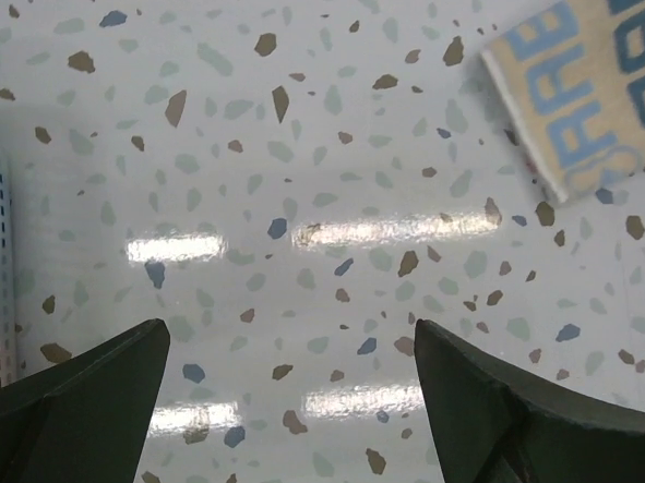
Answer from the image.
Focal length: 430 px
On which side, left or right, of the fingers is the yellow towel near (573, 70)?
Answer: right
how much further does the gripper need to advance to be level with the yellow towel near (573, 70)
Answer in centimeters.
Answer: 21.6cm
